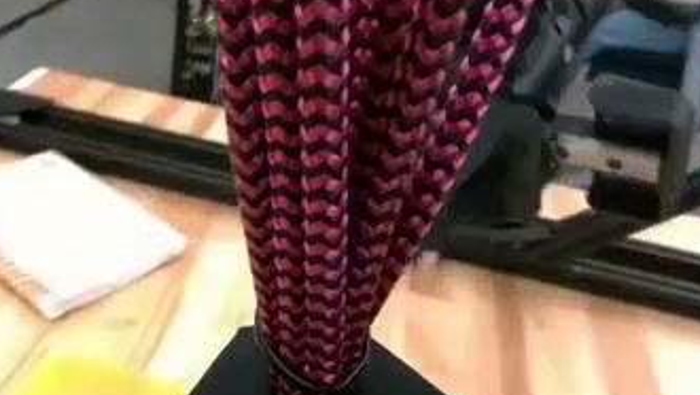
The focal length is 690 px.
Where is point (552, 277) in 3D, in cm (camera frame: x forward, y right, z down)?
(59.5, 16.1, 6.6)

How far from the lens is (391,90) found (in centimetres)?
7.1

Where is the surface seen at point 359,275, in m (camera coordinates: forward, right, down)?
(0.079, 0.001, 0.009)

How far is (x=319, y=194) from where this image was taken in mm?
72

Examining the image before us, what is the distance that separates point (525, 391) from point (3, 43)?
3.103 meters

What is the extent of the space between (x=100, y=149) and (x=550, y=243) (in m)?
0.394

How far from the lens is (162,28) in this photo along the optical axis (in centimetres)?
344.5

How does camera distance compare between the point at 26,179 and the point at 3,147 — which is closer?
the point at 26,179

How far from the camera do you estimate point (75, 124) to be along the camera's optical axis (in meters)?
0.630

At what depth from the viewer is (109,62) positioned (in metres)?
2.979

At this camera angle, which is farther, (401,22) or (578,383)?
(578,383)

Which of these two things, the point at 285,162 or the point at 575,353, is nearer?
the point at 285,162

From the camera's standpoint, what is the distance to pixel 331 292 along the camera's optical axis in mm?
77

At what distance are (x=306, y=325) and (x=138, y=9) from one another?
3.870 m

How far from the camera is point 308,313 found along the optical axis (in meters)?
0.079

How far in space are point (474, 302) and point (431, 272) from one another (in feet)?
0.137

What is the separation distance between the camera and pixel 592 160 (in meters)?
0.292

